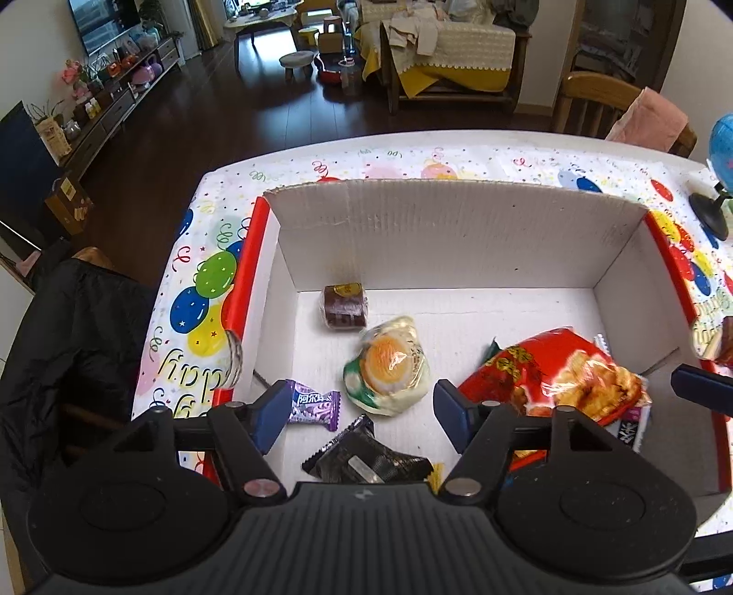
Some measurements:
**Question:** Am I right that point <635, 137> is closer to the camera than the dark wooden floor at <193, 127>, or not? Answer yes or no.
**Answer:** yes

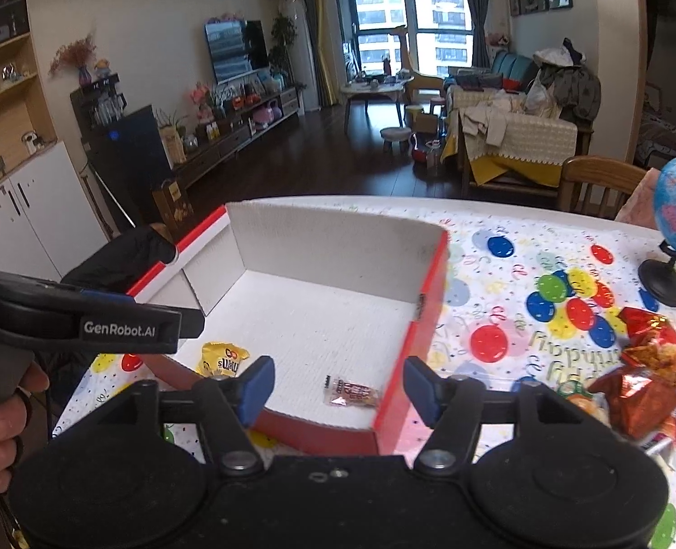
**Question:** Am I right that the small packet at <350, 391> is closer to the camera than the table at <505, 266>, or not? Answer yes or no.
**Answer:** yes

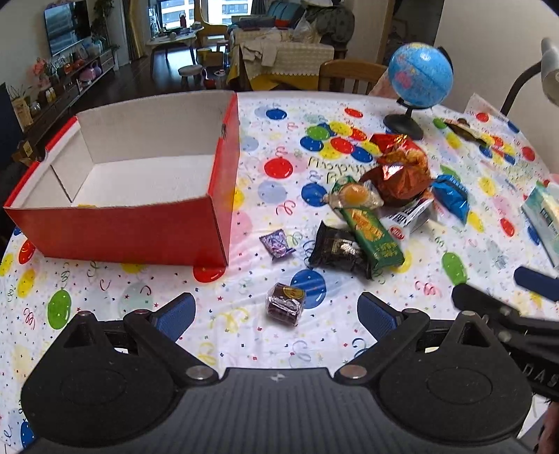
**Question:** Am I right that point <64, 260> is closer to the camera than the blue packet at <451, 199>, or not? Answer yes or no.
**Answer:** yes

